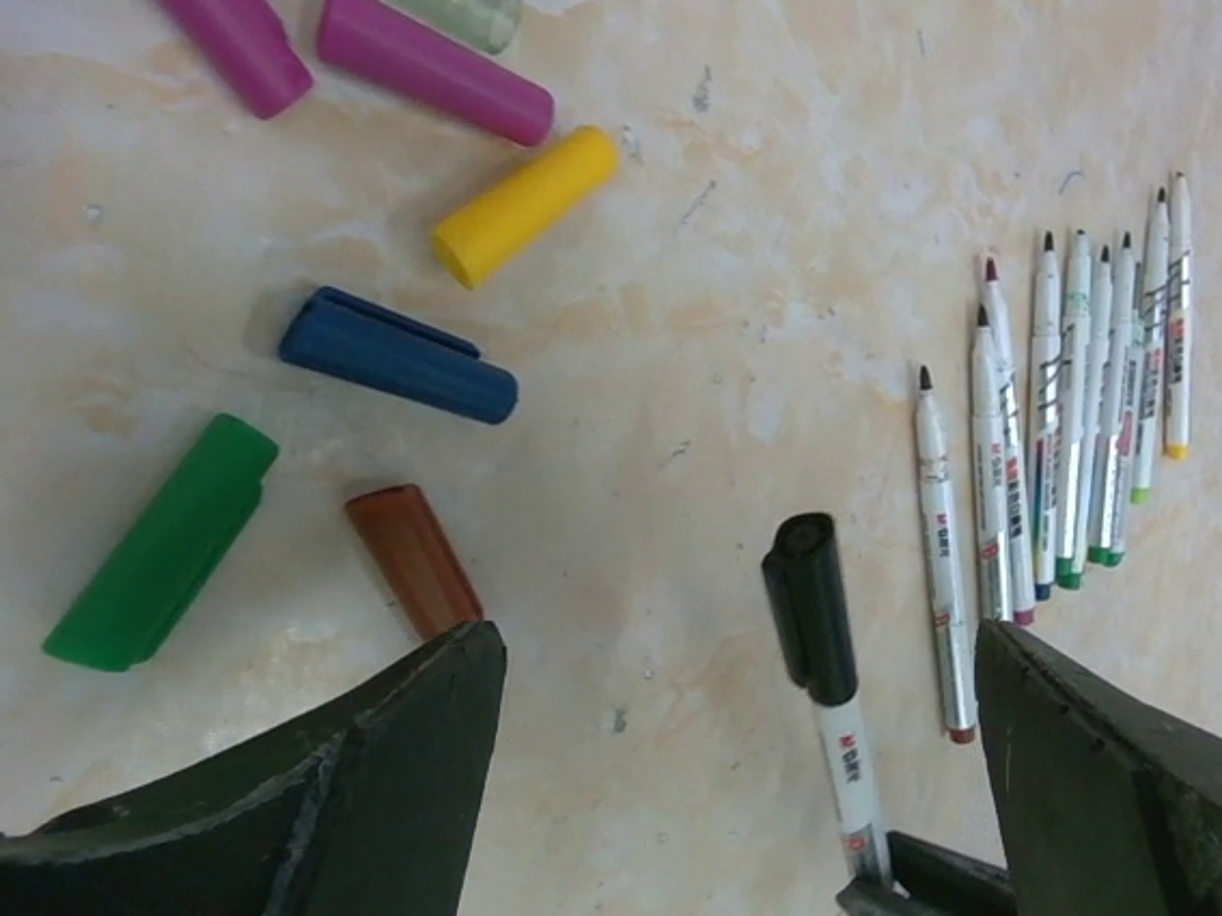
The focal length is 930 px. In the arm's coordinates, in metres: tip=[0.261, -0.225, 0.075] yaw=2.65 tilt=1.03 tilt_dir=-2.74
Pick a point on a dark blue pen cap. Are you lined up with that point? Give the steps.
Dark blue pen cap: pixel (354, 343)
Where the gripper would land if lowered vertically: (515, 582)
Gap right in the image ~ -0.037 m
Gap up in the image ~ 0.047 m
Image right, in the arm's axes = (cos(yaw), sin(yaw)) = (cos(2.65), sin(2.65)) = (-0.882, 0.472)
Image up, in the arm's axes = (-sin(yaw), cos(yaw)) = (-0.472, -0.882)
Move = gap right * image right + gap up * image up = -0.037 * (-0.882, 0.472) + 0.047 * (-0.472, -0.882) = (0.010, -0.059) m
Goal = tip + move = (0.261, -0.225) + (0.010, -0.059) = (0.271, -0.284) m
Length of the move = sqrt(0.010**2 + (-0.059)**2) = 0.060 m
Lined up (within 0.02 m)? 0.060 >= 0.02, so no
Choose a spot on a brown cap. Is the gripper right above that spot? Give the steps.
Brown cap: pixel (393, 518)
Where the gripper would land if lowered vertically: (515, 582)
Gap right in the image ~ -0.030 m
Gap up in the image ~ 0.018 m
Image right, in the arm's axes = (cos(yaw), sin(yaw)) = (cos(2.65), sin(2.65)) = (-0.882, 0.472)
Image up, in the arm's axes = (-sin(yaw), cos(yaw)) = (-0.472, -0.882)
Move = gap right * image right + gap up * image up = -0.030 * (-0.882, 0.472) + 0.018 * (-0.472, -0.882) = (0.018, -0.030) m
Goal = tip + move = (0.261, -0.225) + (0.018, -0.030) = (0.279, -0.255) m
Length of the move = sqrt(0.018**2 + (-0.030)**2) = 0.035 m
Lined up (within 0.02 m)? 0.035 >= 0.02, so no
